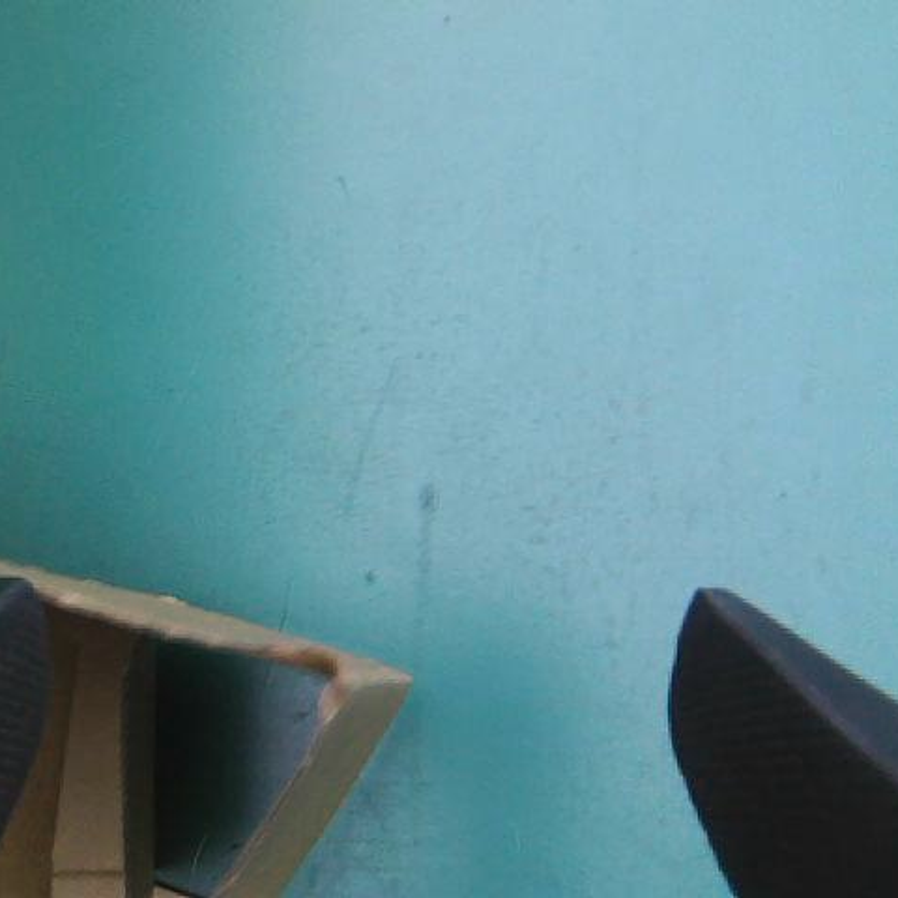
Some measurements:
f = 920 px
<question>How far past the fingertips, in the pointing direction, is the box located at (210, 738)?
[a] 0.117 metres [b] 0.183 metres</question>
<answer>b</answer>
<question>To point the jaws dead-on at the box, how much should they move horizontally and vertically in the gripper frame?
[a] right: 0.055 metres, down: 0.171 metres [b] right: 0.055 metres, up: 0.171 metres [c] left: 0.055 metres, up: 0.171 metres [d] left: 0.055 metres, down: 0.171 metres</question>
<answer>d</answer>
